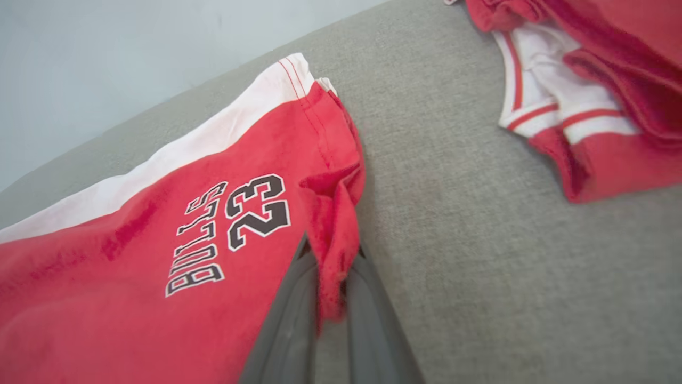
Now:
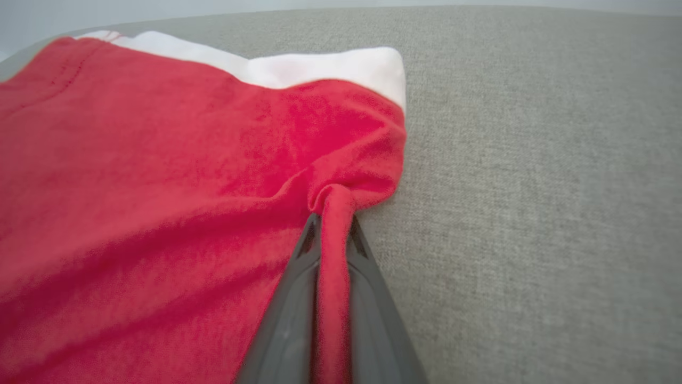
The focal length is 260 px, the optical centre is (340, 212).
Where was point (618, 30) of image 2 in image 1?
[356, 45]
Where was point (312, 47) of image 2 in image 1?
[156, 144]
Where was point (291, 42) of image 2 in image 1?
[144, 144]
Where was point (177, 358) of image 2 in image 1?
out of view
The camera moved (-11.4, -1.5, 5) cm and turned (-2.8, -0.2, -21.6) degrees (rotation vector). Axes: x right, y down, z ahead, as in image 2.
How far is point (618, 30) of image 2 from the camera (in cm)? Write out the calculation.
In image 1: (356, 45)
Lens distortion: too large to triangulate
Estimated depth ≈ 15.3 cm
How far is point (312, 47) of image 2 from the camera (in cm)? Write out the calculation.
In image 1: (156, 144)
Lens distortion: small
Without the rotation = (156, 144) rotated by (2.8, 0.2, 21.6) degrees = (195, 66)
Parallax in x = 195 - 312 = -117 px
Pixels from centre = 195 - 340 = -145 px
Depth = (focal length × move right - pixels from centre × move ahead) / parallax = (260 × (-11.4) - (-145) × 5) / (-117) = (-2964 - (-725)) / (-117) = -2239 / (-117) = 19.1 cm
